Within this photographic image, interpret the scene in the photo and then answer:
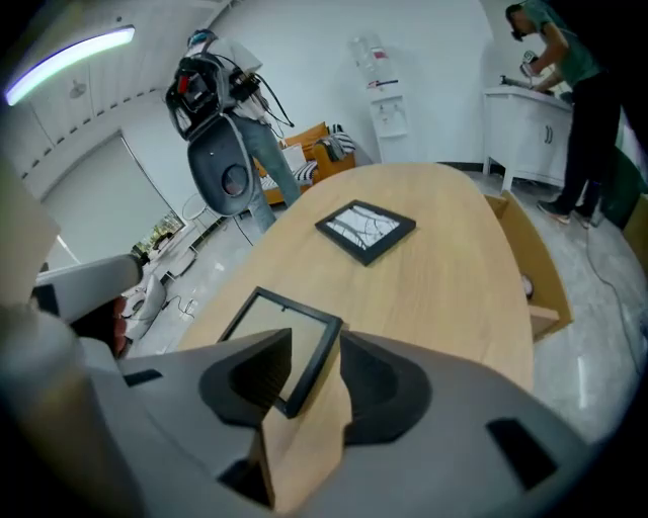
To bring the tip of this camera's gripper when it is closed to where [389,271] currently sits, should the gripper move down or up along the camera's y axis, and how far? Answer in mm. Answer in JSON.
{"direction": "up", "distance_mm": 37}

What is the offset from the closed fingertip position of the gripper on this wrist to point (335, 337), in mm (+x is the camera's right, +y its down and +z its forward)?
(27, 33, 51)

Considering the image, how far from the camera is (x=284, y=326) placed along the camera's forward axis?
0.614 feet

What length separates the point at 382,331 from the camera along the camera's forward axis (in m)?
0.148

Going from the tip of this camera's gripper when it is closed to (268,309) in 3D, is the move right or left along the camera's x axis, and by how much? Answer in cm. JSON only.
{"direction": "left", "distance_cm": 6.4}

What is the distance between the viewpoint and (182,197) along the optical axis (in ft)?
6.359

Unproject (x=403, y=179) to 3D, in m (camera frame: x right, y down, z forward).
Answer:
(0.230, -0.213, 0.349)

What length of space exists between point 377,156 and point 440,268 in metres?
1.635

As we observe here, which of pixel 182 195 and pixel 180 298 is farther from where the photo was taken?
pixel 182 195

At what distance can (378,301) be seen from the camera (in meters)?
0.172

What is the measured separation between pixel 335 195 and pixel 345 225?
0.566 feet

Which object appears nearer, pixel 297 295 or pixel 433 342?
pixel 433 342

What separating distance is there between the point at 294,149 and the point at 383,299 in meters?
1.498

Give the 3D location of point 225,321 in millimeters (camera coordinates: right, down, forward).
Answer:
(-159, 107, 232)

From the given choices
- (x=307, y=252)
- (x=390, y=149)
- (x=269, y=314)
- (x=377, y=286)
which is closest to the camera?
(x=377, y=286)

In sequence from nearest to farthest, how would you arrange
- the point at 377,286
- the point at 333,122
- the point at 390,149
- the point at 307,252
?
the point at 377,286, the point at 307,252, the point at 390,149, the point at 333,122

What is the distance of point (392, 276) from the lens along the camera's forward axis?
0.186 m

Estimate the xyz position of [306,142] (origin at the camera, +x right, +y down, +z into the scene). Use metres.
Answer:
(-0.106, -1.156, 1.292)

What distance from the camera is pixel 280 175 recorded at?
2.796ft

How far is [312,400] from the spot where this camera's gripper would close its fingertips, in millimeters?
89

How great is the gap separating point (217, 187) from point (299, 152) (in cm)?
95.4

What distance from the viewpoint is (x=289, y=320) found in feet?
0.628

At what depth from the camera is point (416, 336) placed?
13.1 cm

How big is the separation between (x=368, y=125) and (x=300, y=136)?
2.216ft

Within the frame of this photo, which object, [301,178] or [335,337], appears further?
[301,178]

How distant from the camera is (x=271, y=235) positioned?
380 millimetres

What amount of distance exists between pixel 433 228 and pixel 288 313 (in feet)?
0.852
